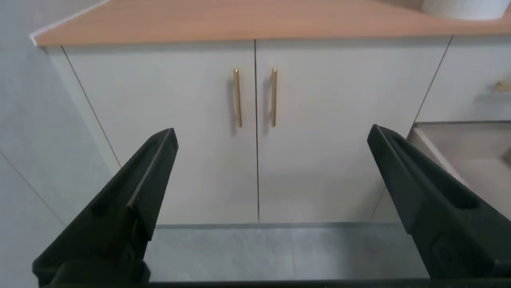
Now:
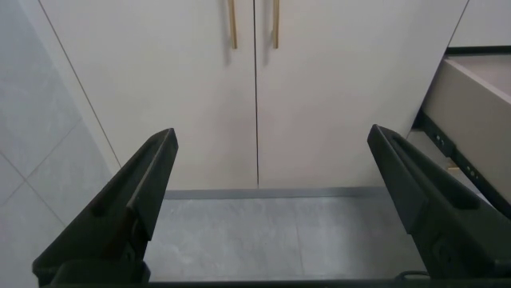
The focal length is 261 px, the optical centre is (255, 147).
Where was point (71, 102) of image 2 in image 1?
[102, 161]
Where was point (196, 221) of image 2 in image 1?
[204, 249]
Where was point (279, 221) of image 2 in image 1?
[276, 250]
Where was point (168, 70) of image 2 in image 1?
[184, 138]
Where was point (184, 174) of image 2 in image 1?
[194, 212]
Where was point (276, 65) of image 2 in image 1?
[274, 134]
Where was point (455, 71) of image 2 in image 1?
[421, 141]
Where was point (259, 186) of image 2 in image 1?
[259, 221]
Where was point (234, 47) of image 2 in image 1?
[239, 125]
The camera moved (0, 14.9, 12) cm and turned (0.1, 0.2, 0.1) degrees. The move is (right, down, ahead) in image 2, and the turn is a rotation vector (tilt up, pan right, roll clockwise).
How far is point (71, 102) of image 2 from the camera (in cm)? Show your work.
In image 1: (102, 161)
Lens distortion: small
Without the rotation = (102, 161) rotated by (-0.1, -0.2, -0.1) degrees = (101, 162)
Shift in y = 162 - 102 = 60 px
Pixels from centre = 162 - 147 = 15 px
Depth = (focal length * move down - pixels from centre * move ahead) / shift = (261 * 14.9 - 15 * 12) / 60 = (3888.9 - 180) / 60 = 3708.9 / 60 = 61.8 cm
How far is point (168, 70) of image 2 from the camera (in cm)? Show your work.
In image 1: (184, 138)
Lens distortion: small
Without the rotation = (184, 138) rotated by (-0.1, -0.2, -0.1) degrees = (183, 139)
Shift in y = 139 - 70 = 69 px
Pixels from centre = 139 - 147 = -8 px
Depth = (focal length * move down - pixels from centre * move ahead) / shift = (261 * 14.9 - (-8) * 12) / 69 = (3888.9 - (-96)) / 69 = 3984.9 / 69 = 57.8 cm
